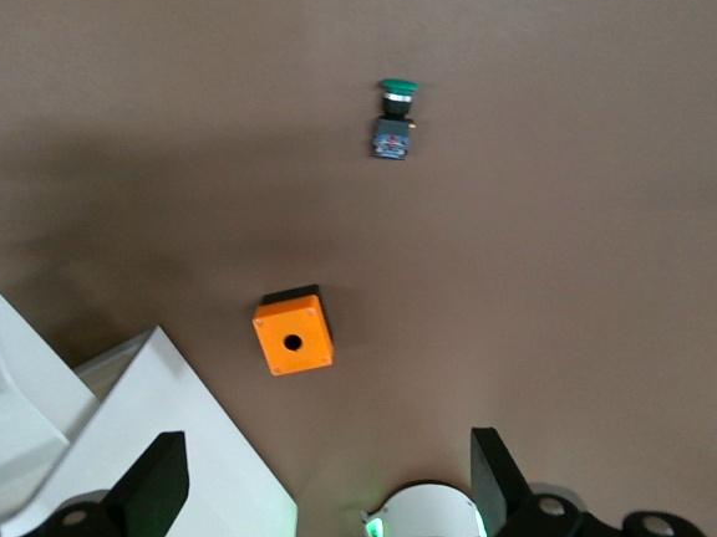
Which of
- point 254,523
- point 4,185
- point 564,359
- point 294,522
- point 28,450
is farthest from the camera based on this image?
point 294,522

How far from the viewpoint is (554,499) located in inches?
4.30

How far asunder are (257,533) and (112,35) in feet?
1.93

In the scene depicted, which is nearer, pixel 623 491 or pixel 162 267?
pixel 162 267

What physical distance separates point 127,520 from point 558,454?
2.326 ft

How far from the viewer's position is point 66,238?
0.57 meters

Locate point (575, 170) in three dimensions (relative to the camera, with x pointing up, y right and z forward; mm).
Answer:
(110, 244, 537)

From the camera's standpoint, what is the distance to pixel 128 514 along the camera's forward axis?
115 mm

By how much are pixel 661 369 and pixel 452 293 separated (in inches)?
12.28

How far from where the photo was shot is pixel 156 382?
21.60 inches

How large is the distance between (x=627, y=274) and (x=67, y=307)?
697mm

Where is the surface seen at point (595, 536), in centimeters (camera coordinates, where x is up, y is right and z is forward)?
(-5.6, 5.0, 10.1)

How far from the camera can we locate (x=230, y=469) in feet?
1.99

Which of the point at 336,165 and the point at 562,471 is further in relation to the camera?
the point at 562,471

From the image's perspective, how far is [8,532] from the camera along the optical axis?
333 millimetres

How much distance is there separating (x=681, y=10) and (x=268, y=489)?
74.9cm

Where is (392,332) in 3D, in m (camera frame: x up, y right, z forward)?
(-0.082, 0.044, 0.617)

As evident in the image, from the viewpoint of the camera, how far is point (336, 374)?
0.64 metres

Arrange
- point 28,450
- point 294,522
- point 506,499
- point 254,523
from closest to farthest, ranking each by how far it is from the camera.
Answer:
point 506,499 < point 28,450 < point 254,523 < point 294,522

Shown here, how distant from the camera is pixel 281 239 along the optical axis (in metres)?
0.57

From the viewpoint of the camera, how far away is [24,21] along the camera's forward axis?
47.9 cm

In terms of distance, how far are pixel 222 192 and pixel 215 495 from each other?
1.140 feet

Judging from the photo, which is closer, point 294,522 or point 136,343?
point 136,343
